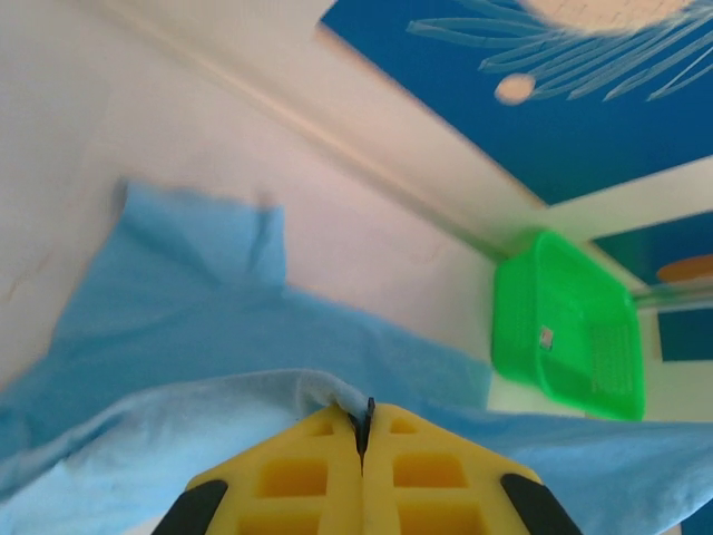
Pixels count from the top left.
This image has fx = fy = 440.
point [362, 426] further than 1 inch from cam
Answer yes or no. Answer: yes
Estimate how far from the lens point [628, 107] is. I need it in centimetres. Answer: 44.4 centimetres
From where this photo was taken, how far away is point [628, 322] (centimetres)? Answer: 84.7 centimetres
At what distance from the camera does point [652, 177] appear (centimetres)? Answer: 54.2 centimetres
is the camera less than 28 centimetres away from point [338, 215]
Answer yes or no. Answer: no
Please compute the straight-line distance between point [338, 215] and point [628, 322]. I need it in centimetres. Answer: 65.5 centimetres
